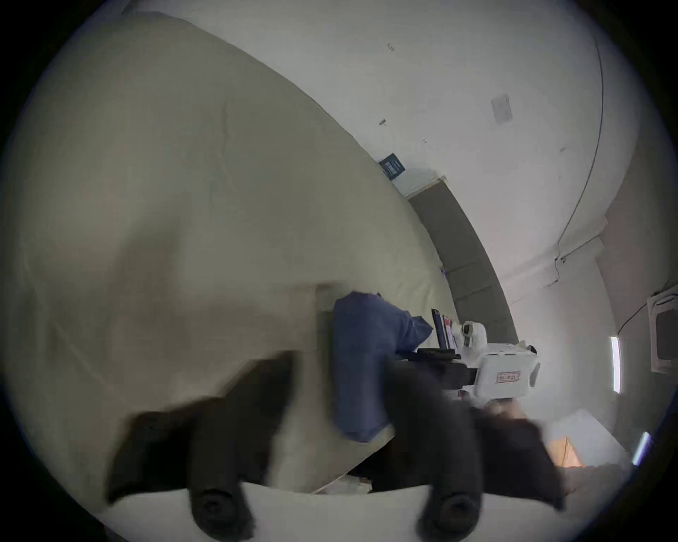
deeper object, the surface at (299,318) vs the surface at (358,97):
the surface at (358,97)
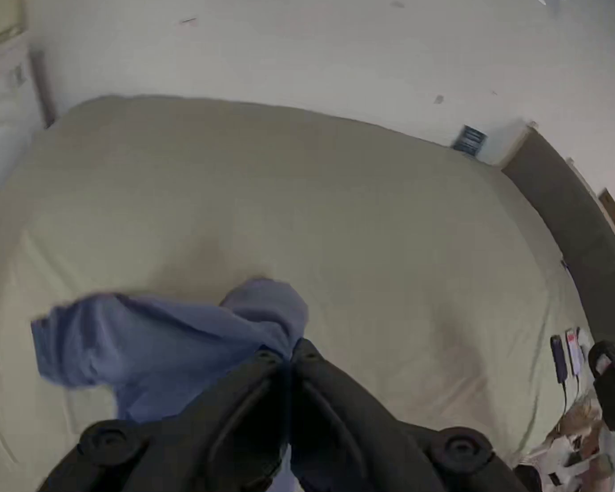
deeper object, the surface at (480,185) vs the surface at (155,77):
the surface at (480,185)
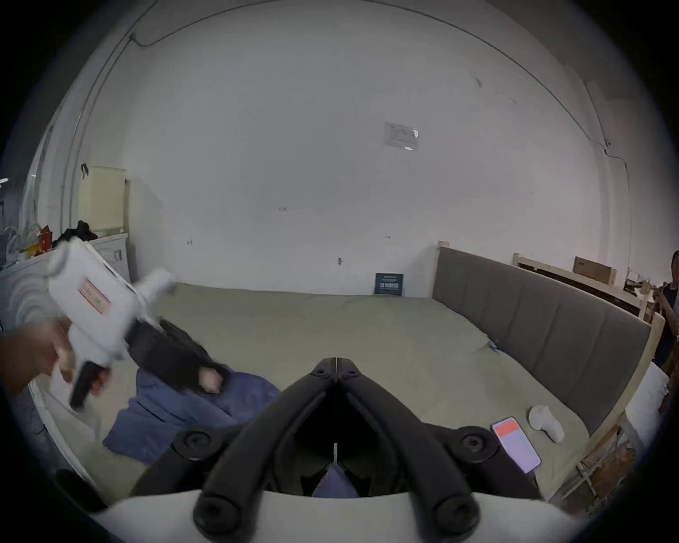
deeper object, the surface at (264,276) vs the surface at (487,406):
the surface at (264,276)
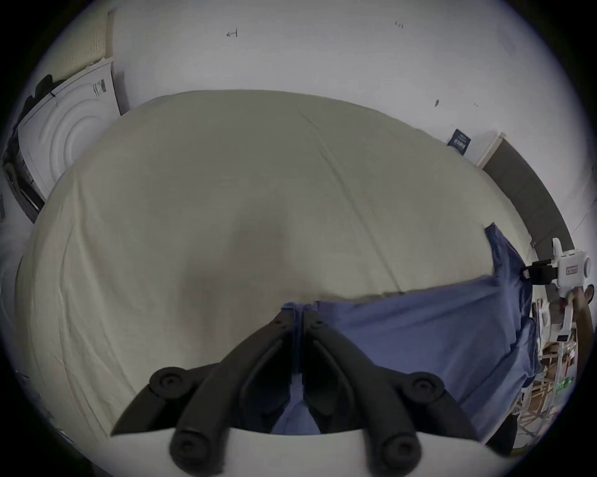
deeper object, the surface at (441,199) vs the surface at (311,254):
the surface at (441,199)
